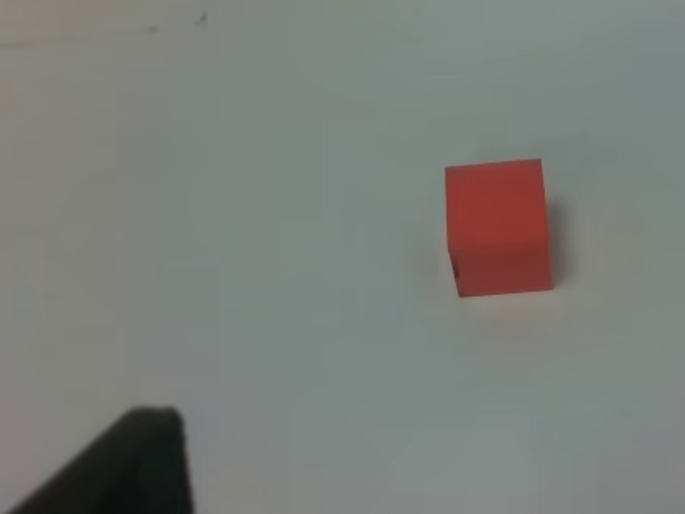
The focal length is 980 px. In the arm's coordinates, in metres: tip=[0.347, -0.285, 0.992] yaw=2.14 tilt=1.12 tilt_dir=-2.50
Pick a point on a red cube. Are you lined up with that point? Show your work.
Red cube: at (498, 226)
Spot straight below the gripper: below the picture
Error right in the picture ≈ 0.004 m
Error up in the picture ≈ 0.178 m
Picture right, in the arm's axes = (cos(yaw), sin(yaw)) = (cos(2.14), sin(2.14)) = (-0.539, 0.842)
Picture up, in the arm's axes = (-sin(yaw), cos(yaw)) = (-0.842, -0.539)
Move = error right × picture right + error up × picture up = 0.004 × (-0.539, 0.842) + 0.178 × (-0.842, -0.539) = (-0.152, -0.093) m
Goal = tip + move = (0.347, -0.285) + (-0.152, -0.093) = (0.195, -0.378) m
Distance to move = √((-0.152)² + (-0.093)²) = 0.178 m
Lined up (within 0.02 m)? 0.178 ≥ 0.02, so no
